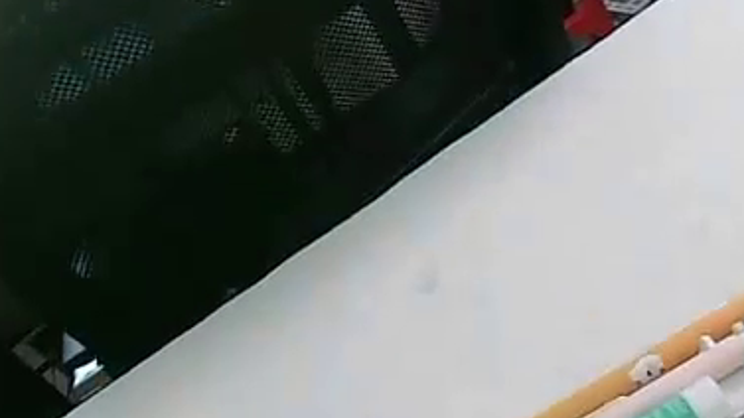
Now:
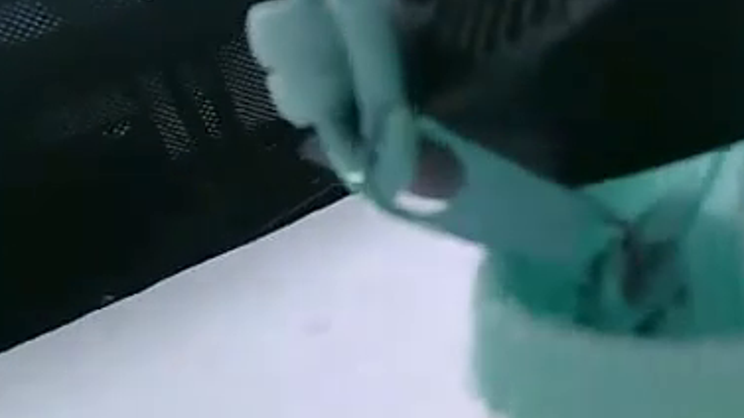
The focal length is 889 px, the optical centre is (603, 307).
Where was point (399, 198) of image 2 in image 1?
moved
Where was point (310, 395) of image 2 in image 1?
[437, 357]
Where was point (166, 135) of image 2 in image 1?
[273, 130]
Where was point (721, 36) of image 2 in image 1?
moved
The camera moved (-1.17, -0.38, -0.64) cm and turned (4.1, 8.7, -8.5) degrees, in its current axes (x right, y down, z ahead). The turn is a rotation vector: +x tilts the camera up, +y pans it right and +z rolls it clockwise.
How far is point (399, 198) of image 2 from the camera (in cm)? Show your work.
Match in image 1: it moved, so can't triangulate
Estimated depth ≈ 10.1 cm
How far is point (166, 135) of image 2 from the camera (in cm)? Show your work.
Match in image 1: (273, 130)
Lens distortion: small
Without the rotation = (273, 130) rotated by (-4.1, -8.7, 8.5) degrees = (143, 126)
Parallax in x = 143 - 166 = -23 px
Pixels from centre = 143 - 603 = -460 px
Depth = (focal length · move right - pixels from centre · move ahead) / parallax = (889 · (-1.17) - (-460) · (-0.64)) / (-23) = (-1040.13 - 294.4) / (-23) = -1334.53 / (-23) = 58.0 cm
